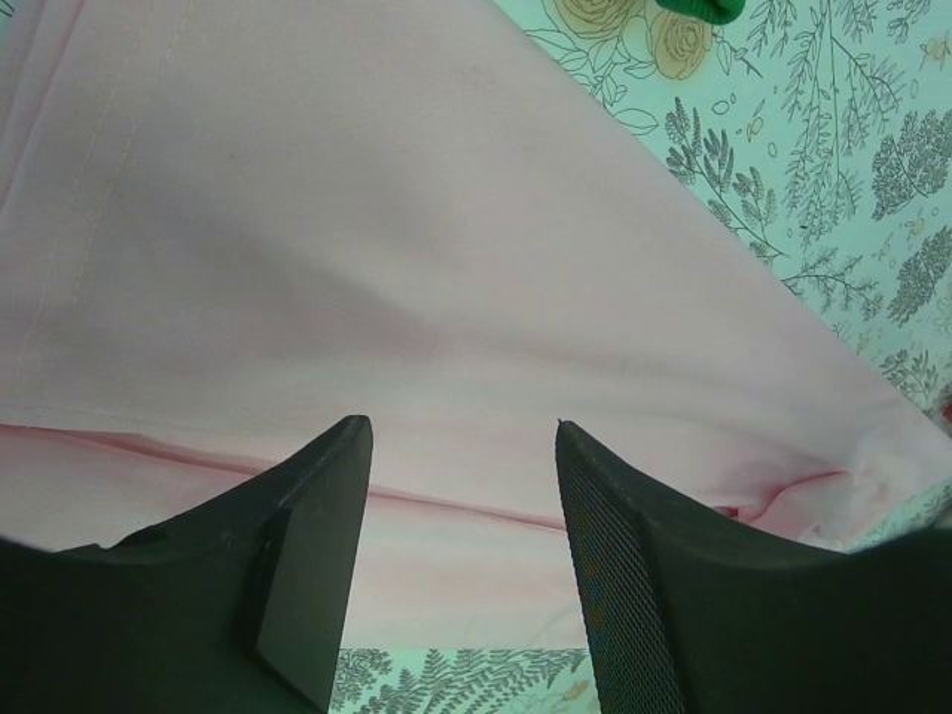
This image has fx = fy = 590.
[request] What direction, left or right, puts the gripper in line with the pink cloth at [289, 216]?
[reply] Pretty sure it's left.
[request] How deep is the pink cloth relative to the fingertips, in the gripper's pointing direction?
[reply] It's 5.1 cm.
